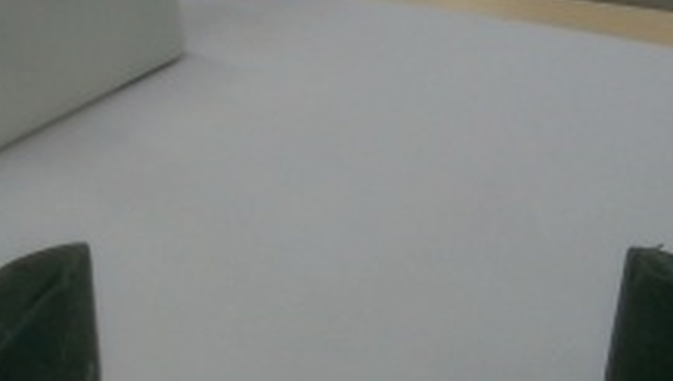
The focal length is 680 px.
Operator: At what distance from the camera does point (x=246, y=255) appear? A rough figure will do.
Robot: It's roughly 29 centimeters from the lens.
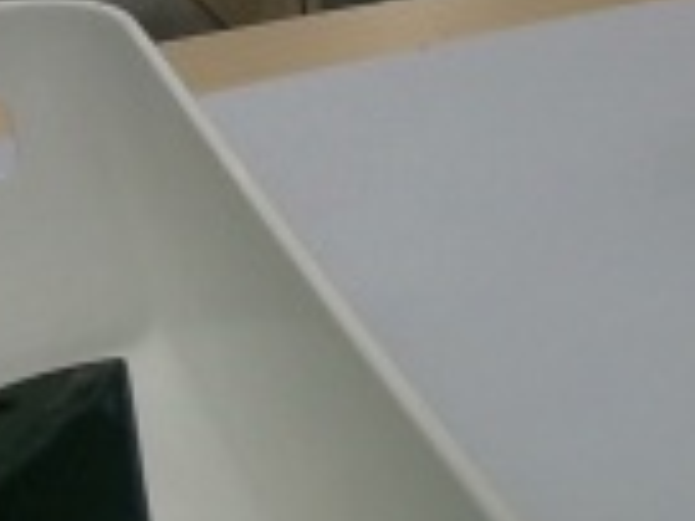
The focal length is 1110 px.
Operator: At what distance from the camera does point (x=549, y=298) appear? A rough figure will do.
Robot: It's roughly 34 centimeters from the lens.
